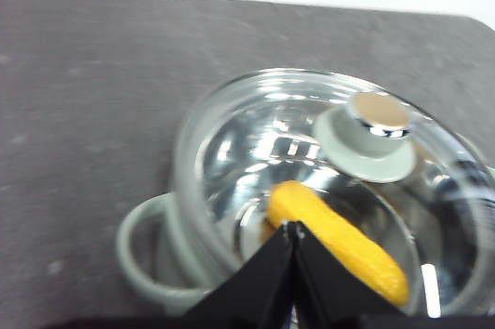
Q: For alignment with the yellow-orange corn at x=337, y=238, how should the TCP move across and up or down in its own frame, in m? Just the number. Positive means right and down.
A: 0.034, 0.103
